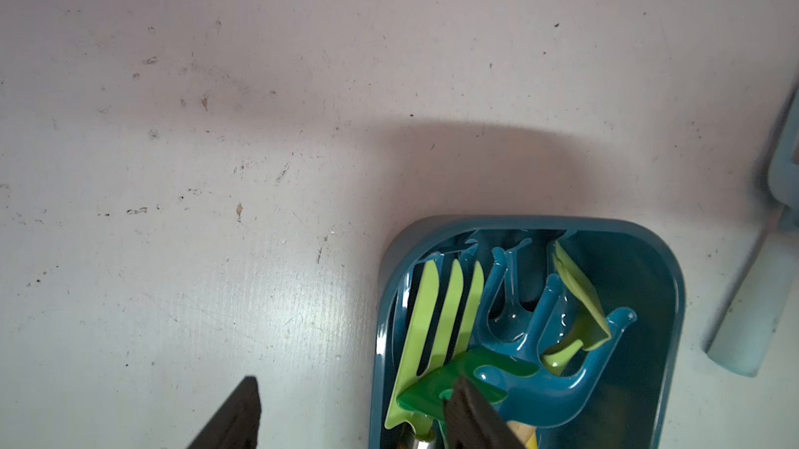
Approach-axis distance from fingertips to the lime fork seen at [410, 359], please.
The gripper's remaining advance to be level with the lime fork seen at [410, 359] is 6.5 cm.
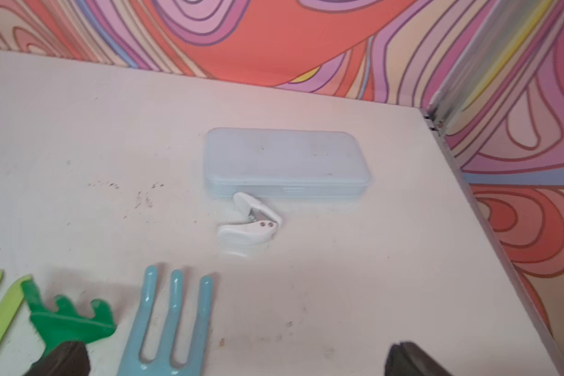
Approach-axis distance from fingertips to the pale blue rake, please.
The gripper's remaining advance to be level with the pale blue rake is 10.5 cm.
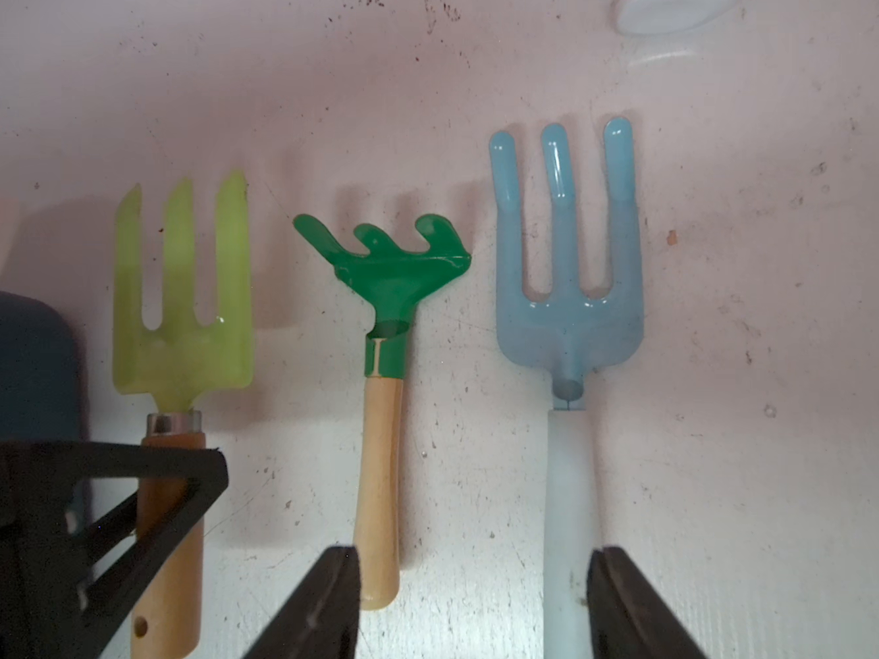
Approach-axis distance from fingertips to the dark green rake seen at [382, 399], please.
The gripper's remaining advance to be level with the dark green rake seen at [382, 399] is 10.0 cm.
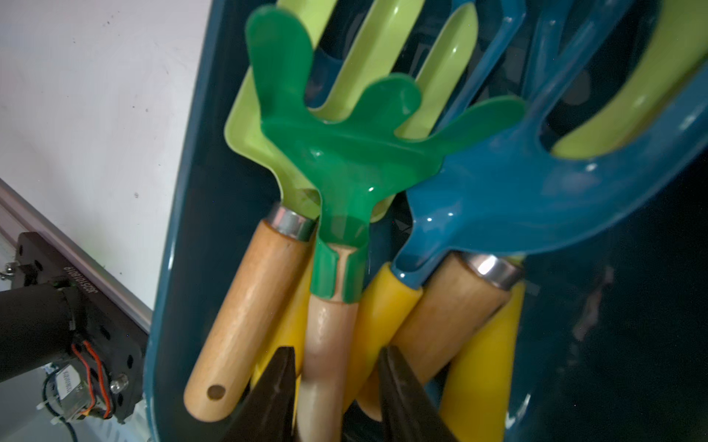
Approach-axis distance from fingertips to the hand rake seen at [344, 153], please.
The gripper's remaining advance to be level with the hand rake seen at [344, 153] is 2.4 cm.
